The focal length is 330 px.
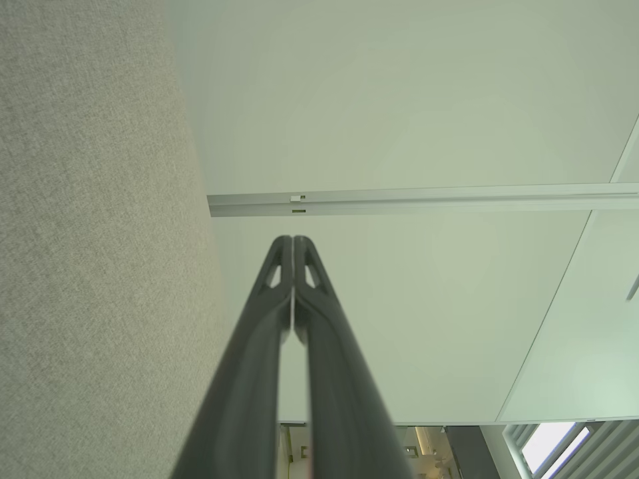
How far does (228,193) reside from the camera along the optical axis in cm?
79.9

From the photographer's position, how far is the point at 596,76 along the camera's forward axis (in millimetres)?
615

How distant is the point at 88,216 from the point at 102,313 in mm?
69

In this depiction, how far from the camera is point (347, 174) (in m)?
0.77

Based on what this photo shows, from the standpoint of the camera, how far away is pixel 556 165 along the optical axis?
0.72 m

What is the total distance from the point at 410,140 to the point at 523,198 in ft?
0.97

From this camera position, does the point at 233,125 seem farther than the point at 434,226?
No

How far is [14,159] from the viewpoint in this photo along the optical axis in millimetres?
140

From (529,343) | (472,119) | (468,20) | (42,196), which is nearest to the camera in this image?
(42,196)

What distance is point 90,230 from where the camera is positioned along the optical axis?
19.6 centimetres

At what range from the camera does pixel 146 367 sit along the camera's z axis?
264 mm

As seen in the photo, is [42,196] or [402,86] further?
[402,86]

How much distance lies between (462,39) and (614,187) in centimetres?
47.4

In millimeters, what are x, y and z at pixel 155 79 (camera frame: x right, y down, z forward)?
(-154, -152, 282)

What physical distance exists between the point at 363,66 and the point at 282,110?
0.600 ft

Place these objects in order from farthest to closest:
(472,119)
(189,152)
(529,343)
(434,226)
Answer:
(529,343) > (434,226) > (472,119) > (189,152)

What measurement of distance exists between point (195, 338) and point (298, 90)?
53.0 centimetres

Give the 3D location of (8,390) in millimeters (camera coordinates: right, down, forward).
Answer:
(-155, 77, 142)

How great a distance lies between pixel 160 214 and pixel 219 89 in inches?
18.83

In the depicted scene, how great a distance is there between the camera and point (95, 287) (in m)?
0.20

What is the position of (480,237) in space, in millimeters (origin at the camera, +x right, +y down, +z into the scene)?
(398, -7, 840)

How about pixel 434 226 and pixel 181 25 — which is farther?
pixel 434 226

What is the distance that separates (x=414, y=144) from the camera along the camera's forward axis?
71.4 cm
